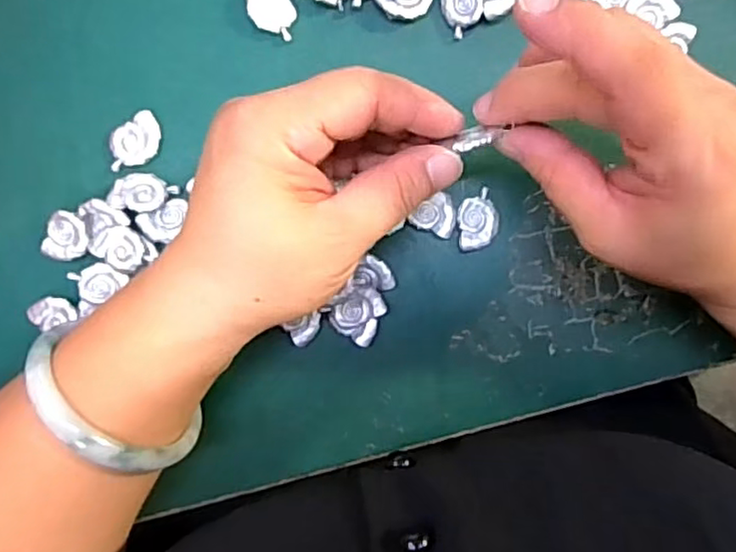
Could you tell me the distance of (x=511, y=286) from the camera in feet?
0.94

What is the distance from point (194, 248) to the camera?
212 mm

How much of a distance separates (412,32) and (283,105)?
4.39 inches

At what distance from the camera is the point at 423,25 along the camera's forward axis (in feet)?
0.93

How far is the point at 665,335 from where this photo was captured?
0.28 m

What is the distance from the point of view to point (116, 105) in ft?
0.94

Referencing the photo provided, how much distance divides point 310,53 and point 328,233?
11.7cm

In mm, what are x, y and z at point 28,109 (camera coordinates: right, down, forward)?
(-148, -73, 291)

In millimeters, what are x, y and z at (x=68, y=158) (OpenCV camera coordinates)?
(-131, -52, 291)

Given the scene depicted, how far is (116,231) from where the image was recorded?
0.28 m

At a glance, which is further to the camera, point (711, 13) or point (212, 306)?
point (711, 13)

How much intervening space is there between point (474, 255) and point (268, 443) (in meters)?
0.13

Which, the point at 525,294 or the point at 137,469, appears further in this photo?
the point at 525,294

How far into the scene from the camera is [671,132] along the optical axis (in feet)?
0.58

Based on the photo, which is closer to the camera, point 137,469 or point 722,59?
point 137,469

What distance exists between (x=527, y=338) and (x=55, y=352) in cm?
19.1

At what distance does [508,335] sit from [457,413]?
0.139 ft

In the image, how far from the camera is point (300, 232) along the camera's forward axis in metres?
0.21

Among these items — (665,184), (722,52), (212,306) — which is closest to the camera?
(665,184)

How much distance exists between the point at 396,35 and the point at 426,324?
0.431 ft

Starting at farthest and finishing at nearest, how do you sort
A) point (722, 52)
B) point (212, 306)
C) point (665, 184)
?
point (722, 52), point (212, 306), point (665, 184)

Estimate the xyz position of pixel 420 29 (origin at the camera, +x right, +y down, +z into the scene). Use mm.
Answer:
(24, -110, 284)

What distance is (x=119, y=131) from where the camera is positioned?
0.943 ft
